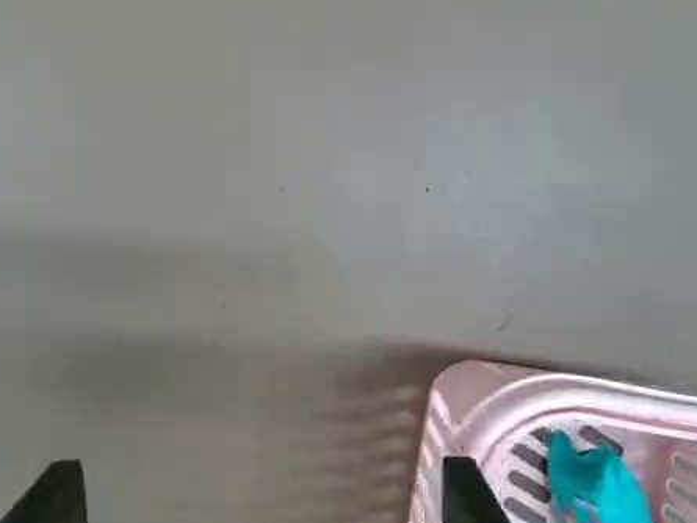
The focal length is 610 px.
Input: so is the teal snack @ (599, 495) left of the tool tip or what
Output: No
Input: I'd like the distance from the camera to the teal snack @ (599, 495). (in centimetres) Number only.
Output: 35.2
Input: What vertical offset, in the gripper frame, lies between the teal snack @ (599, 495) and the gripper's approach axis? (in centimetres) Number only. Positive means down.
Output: 11.2
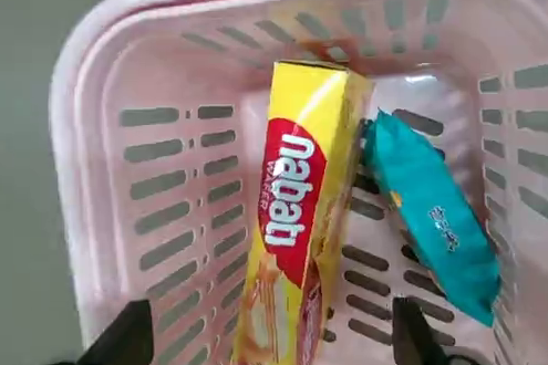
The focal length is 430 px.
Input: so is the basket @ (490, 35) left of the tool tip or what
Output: No
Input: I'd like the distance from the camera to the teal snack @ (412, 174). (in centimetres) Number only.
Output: 24.0
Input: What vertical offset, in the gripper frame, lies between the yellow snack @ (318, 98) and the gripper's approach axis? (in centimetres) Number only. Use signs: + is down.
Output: -7.4
